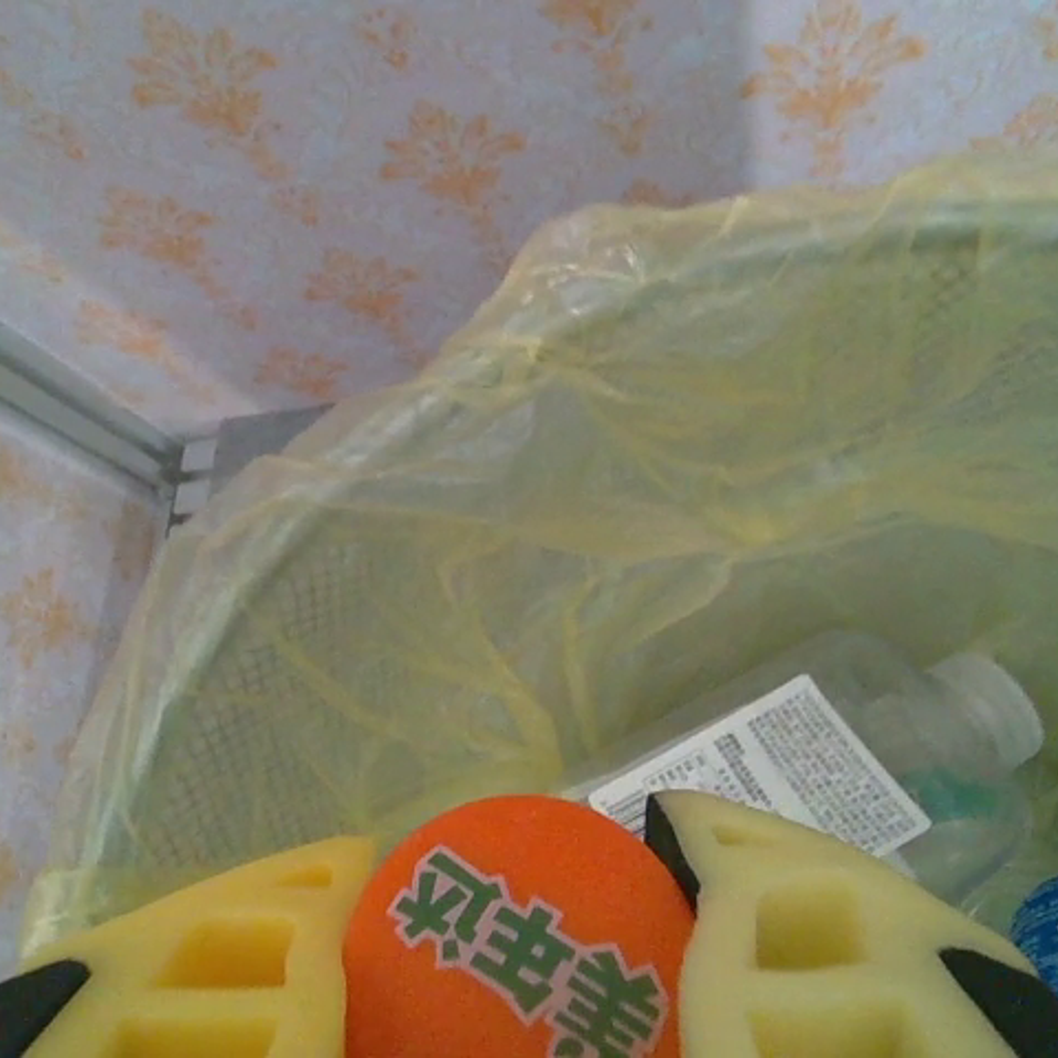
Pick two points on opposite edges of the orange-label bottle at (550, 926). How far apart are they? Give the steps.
True size ≈ 2.7 cm
Edges: (349, 926), (693, 926)
Size in pixels = 693 - 349 = 344 px
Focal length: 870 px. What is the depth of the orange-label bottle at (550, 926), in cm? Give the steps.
Depth = focal length · true size / size in pixels = 870 · 2.7 / 344 = 6.8 cm
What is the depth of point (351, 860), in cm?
8.0
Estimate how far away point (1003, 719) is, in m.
0.279
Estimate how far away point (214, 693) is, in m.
0.155
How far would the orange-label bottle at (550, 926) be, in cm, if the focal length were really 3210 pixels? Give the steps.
Depth = focal length · true size / size in pixels = 3210 · 2.7 / 344 = 25.2 cm
